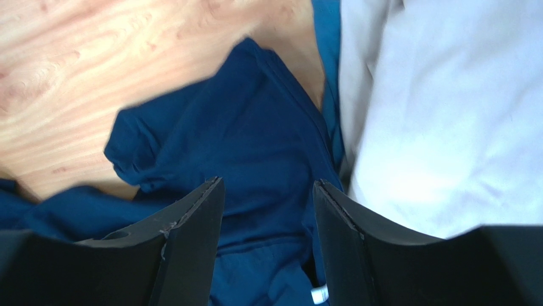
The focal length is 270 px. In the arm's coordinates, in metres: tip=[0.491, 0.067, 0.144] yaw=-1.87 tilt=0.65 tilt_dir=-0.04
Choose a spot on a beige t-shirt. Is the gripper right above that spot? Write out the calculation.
Beige t-shirt: at (446, 115)
Going straight down, the gripper lands at: (292, 139)
Gap right in the image ≈ 0.112 m
Gap up in the image ≈ 0.030 m
Image right, in the arm's axes = (cos(yaw), sin(yaw)) = (cos(-1.87), sin(-1.87)) = (-0.295, -0.956)
Image up, in the arm's axes = (-sin(yaw), cos(yaw)) = (0.956, -0.295)
Move = gap right × image right + gap up × image up = 0.112 × (-0.295, -0.956) + 0.030 × (0.956, -0.295) = (-0.004, -0.116) m
Target = tip + move = (0.491, 0.067) + (-0.004, -0.116) = (0.487, -0.049) m
Distance to move = √((-0.004)² + (-0.116)²) = 0.116 m
Lined up (within 0.02 m)? 0.116 ≥ 0.02, so no
